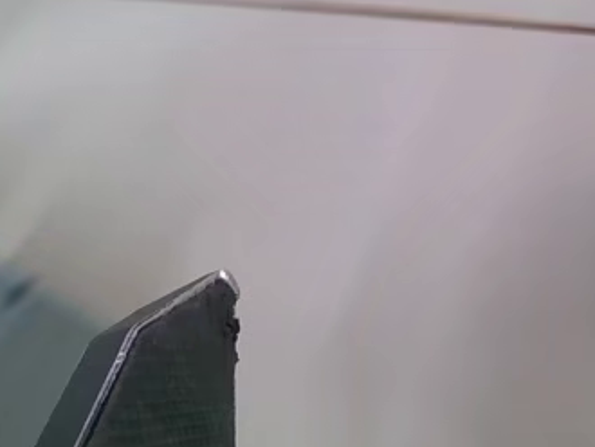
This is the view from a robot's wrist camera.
The picture puts the spot at 372,334 at a depth of 173 mm.
Of the spot at 137,397 and the spot at 426,307, the one farther from the camera is the spot at 426,307.
Of the spot at 348,17 and the spot at 8,328, the shallower in depth is the spot at 8,328.
The distance from the camera to the spot at 197,446 is 88 mm.
The spot at 85,388 has a depth from the camera of 77 mm.
